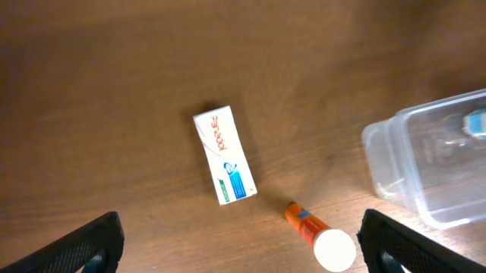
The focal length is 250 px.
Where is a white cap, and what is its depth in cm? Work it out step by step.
Position in the image: (335, 247)
Edges: (317, 259), (352, 241)
Size in the image = sqrt((352 - 317)^2 + (259 - 241)^2) = 39 px
Actual size ≈ 3.4 cm
Depth = focal length * actual size / size in the image = 250 * 3.4 / 39 = 21.8 cm
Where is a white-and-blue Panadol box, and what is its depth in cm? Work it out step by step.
Position in the image: (235, 186)
Edges: (210, 110), (238, 199)
Size in the image = sqrt((238 - 210)^2 + (199 - 110)^2) = 93 px
Actual size ≈ 11.9 cm
Depth = focal length * actual size / size in the image = 250 * 11.9 / 93 = 32.0 cm
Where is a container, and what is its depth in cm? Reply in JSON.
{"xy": [426, 152], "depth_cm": 36.1}
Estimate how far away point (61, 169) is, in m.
0.333
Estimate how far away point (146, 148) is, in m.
0.341
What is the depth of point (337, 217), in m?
0.348
